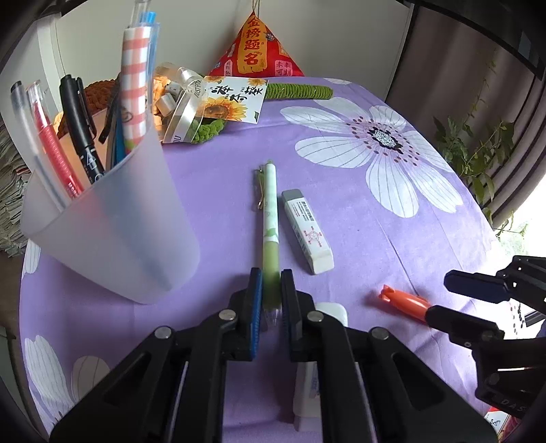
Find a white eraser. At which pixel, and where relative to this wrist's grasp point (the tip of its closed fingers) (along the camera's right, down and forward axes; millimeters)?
(307, 234), offset (22, -27, 6)

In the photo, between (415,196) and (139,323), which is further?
(415,196)

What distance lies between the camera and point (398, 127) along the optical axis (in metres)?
0.26

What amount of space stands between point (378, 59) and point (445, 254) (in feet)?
2.37

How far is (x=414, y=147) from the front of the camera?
23.9 cm

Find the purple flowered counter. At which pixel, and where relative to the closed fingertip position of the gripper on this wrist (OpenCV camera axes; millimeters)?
[341,211], offset (54, -43, 32)

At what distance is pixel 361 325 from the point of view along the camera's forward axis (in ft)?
0.37

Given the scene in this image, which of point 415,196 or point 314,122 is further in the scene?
point 314,122

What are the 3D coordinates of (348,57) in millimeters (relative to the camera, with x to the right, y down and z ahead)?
(236, -524, 480)

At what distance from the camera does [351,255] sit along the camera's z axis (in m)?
0.14

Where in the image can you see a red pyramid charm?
(256,47)

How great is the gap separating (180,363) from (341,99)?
37.1 centimetres

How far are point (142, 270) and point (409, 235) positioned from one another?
0.19 m

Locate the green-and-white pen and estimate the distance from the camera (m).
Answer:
(271, 218), 0.145 m

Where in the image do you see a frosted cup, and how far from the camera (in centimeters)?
(113,234), 5.6 centimeters

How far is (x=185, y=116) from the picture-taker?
159 millimetres

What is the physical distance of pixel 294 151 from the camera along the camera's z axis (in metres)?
0.20

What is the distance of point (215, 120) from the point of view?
0.18 meters

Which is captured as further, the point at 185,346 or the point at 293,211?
the point at 293,211

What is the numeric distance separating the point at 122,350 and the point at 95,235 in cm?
9.6

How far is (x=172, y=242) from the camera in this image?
0.09 metres

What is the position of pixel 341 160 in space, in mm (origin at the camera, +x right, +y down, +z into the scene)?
(68, -63, 198)
